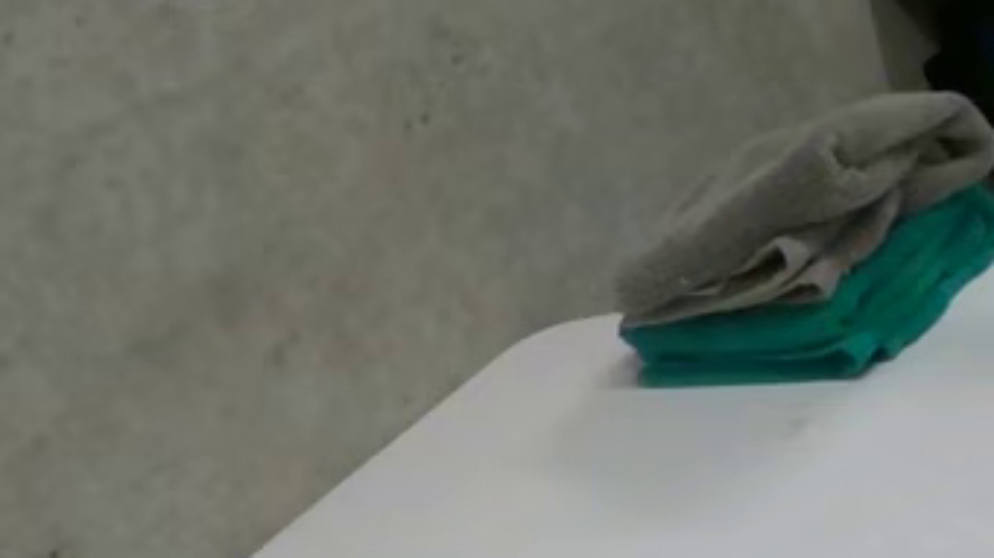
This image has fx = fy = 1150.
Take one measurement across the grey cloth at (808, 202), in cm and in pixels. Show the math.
Real size ≈ 23.0 cm
Endpoints: (652, 323), (951, 94)
Size in pixels = sqrt((951 - 652)^2 + (323 - 94)^2) = 377 px
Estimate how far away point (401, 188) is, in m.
0.945
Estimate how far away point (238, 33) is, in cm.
84.7
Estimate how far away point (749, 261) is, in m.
0.661
